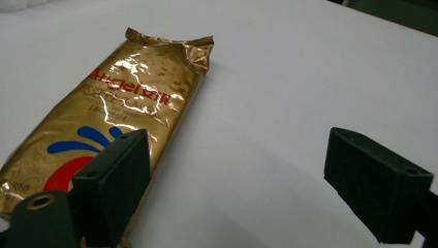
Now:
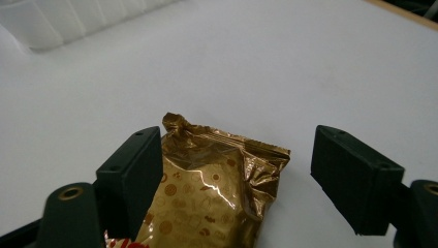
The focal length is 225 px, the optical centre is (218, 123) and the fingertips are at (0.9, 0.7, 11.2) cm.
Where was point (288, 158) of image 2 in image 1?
[213, 42]
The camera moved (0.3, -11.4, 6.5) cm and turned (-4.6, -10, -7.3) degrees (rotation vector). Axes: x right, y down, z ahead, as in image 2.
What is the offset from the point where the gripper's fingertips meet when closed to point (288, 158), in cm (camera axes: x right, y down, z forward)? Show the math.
Match in image 1: (213, 42)
Lens distortion: small
With the camera's turn undone = (213, 42) rotated by (4.6, 10, 7.3) degrees = (265, 22)
Parallax in y = 22 - 158 = -136 px
Pixels from centre = 22 - 123 = -101 px
Depth = (focal length * move down - pixels from centre * move ahead) / parallax = (225 * (-11.4) - (-101) * 6.5) / (-136) = (-2565 - (-656.5)) / (-136) = -1908.5 / (-136) = 14.0 cm
Right of the camera = (x - centre x) * depth / focal length = (288 - 218) * 14.0 / 225 = 4.4 cm
Down from the camera = (y - centre y) * depth / focal length = (158 - 123) * 14.0 / 225 = 2.2 cm
Offset = (right, down, depth) - fingertips = (4.4, 2.2, 14.0) - (0.9, 0.7, 11.2) = (3.5, 1.5, 2.8) cm
Would the fingertips close on that exact spot? no
